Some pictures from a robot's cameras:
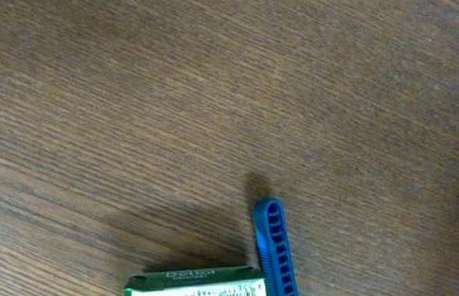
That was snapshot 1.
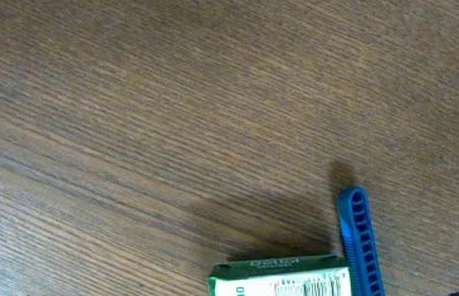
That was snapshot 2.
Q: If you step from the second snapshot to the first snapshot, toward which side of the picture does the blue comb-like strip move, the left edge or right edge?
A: left edge
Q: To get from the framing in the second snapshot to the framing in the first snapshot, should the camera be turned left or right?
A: right
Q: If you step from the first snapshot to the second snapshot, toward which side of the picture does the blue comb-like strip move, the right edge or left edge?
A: right edge
